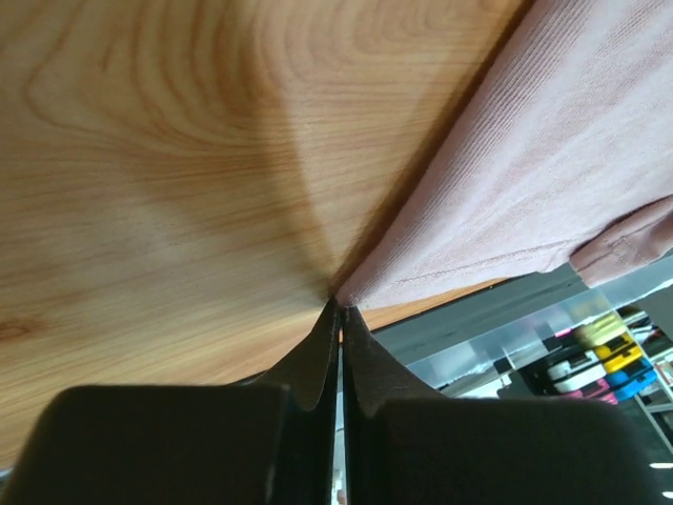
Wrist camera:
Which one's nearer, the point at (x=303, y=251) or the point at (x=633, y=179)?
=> The point at (x=303, y=251).
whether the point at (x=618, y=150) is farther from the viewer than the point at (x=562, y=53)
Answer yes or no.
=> Yes.
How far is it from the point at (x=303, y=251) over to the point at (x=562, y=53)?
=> 2.7 inches.
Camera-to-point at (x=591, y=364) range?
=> 147.3 inches.
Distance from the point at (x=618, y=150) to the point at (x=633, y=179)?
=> 1.4 inches.
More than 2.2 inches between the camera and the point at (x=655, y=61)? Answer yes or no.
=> Yes.
